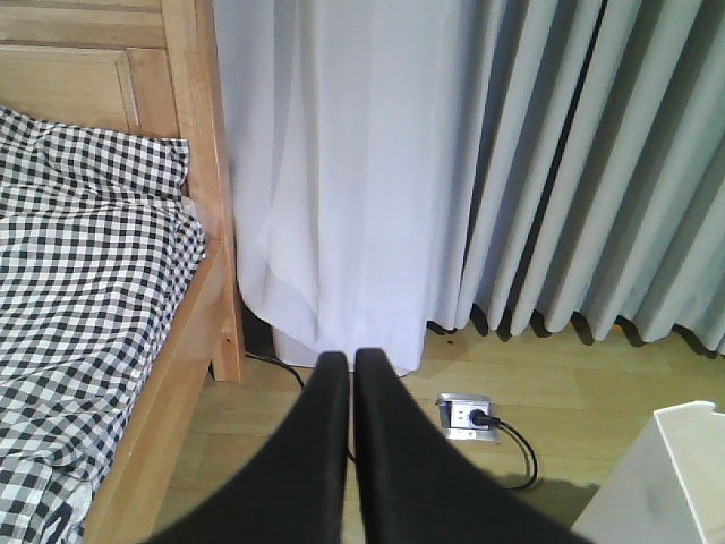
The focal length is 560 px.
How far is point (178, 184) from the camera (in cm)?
97.9
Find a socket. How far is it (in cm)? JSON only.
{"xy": [457, 407], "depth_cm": 125.6}
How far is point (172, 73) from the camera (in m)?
0.909
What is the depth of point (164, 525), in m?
1.030
